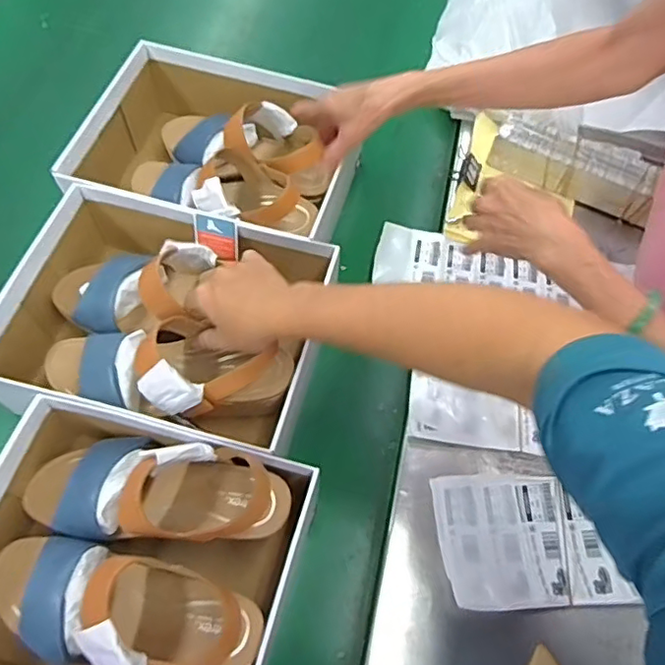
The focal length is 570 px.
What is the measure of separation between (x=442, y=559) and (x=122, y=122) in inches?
25.37

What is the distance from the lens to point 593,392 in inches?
11.37

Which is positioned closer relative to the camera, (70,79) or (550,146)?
(550,146)

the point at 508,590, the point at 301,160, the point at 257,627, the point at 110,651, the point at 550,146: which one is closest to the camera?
the point at 110,651

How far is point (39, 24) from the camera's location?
0.901m

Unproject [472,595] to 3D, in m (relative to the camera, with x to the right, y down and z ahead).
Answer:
(0.129, 0.243, 0.516)

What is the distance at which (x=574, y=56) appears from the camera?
0.581 metres

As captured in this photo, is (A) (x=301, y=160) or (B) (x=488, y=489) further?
(A) (x=301, y=160)

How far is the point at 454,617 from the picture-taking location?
529 millimetres

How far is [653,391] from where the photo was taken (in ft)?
0.891

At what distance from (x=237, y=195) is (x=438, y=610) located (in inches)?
19.79

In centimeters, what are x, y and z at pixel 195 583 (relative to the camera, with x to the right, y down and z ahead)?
(-11.3, 20.8, 46.8)

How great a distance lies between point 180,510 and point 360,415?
0.702ft

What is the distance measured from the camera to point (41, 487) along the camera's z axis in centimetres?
54.4

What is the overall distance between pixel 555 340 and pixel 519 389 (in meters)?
0.042

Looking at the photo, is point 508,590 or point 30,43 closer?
point 508,590

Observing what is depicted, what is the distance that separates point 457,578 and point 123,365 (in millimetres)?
383

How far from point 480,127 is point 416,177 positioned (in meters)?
0.120

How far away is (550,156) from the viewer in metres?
0.735

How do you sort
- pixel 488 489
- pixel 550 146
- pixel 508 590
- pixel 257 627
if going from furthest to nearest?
1. pixel 550 146
2. pixel 488 489
3. pixel 508 590
4. pixel 257 627

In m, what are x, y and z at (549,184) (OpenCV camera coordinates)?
(0.291, -0.198, 0.764)

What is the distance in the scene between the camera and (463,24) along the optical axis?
866mm

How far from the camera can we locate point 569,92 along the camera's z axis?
59.5cm
